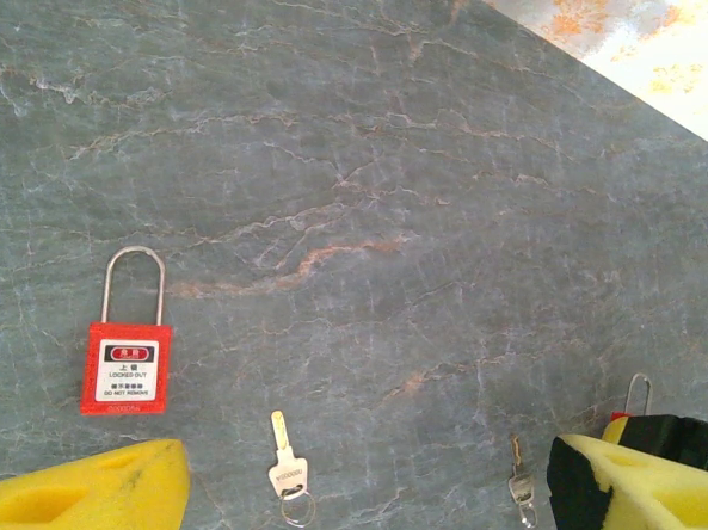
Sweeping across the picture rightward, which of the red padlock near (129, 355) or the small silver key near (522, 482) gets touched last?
the small silver key

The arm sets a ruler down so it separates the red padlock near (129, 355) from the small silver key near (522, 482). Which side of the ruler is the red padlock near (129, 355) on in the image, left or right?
left

